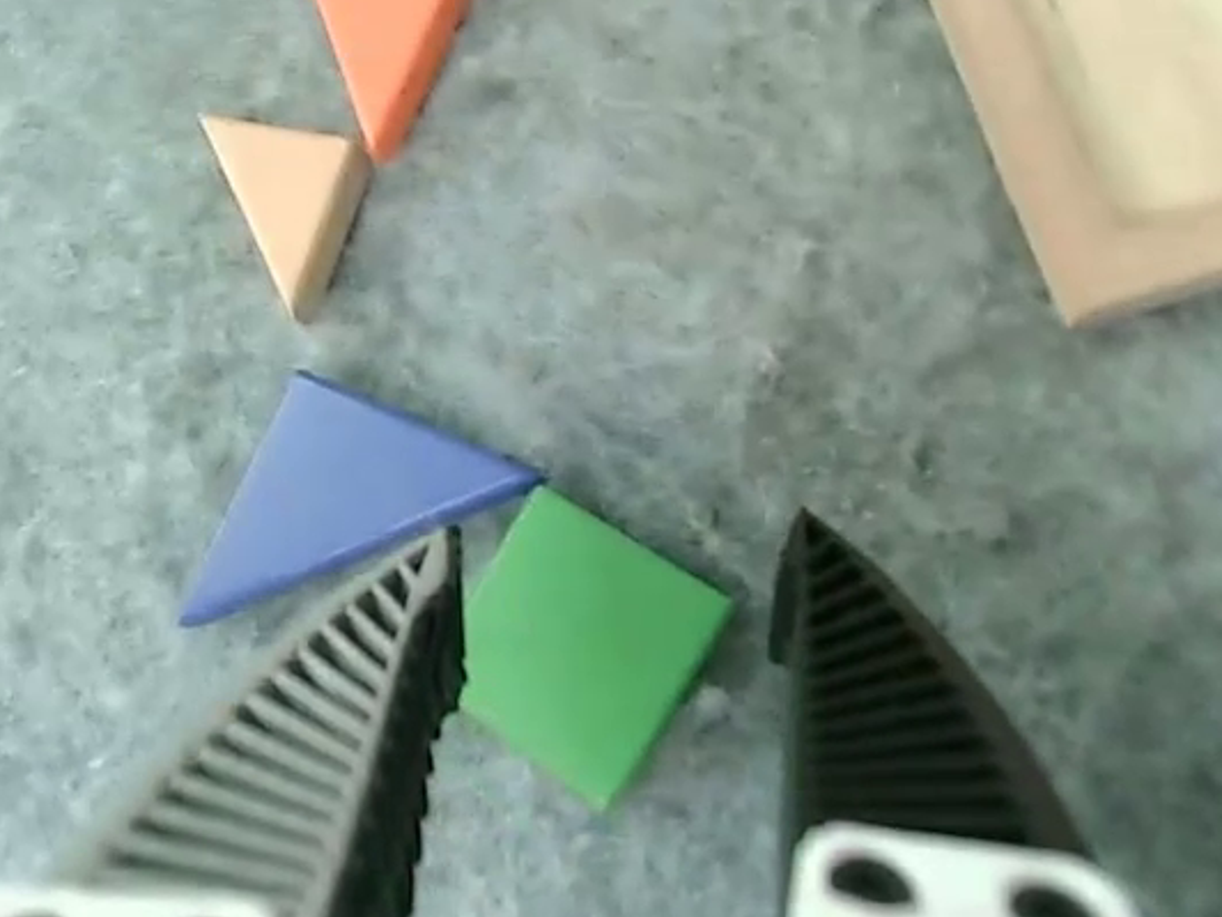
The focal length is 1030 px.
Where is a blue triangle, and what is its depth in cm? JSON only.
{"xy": [347, 481], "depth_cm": 16.7}
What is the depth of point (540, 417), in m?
0.169
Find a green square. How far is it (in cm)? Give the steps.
Position in the image: (589, 633)
Endpoints: (515, 747), (638, 544)
Apparent size = √((638 - 515)² + (747 - 544)²) = 237 px
Physical size ≈ 3.4 cm
Distance = focal length · physical size / apparent size = 1030 · 3.4 / 237 = 14.8 cm
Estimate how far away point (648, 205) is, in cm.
17.1
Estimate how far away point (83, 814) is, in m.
0.176
